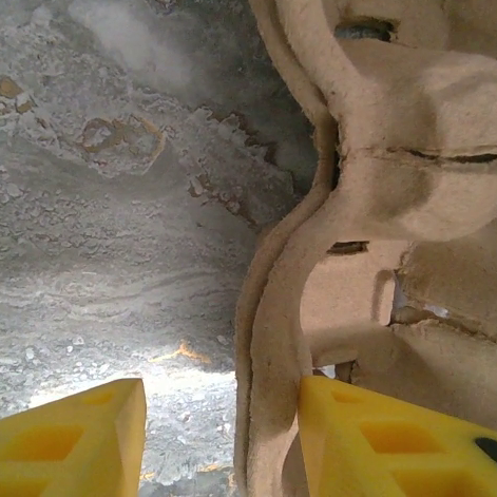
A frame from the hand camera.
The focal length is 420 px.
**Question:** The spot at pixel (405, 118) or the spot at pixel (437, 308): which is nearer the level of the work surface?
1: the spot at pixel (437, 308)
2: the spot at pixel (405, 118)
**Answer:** 1

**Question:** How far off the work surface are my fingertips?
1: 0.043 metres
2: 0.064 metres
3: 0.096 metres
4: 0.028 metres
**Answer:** 1

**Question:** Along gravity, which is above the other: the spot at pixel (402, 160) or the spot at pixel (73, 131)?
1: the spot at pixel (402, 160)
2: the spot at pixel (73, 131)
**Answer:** 1

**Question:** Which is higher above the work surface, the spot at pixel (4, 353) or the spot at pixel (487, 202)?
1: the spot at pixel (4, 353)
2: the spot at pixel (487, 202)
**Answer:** 2

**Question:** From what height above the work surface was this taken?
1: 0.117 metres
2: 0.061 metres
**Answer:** 1

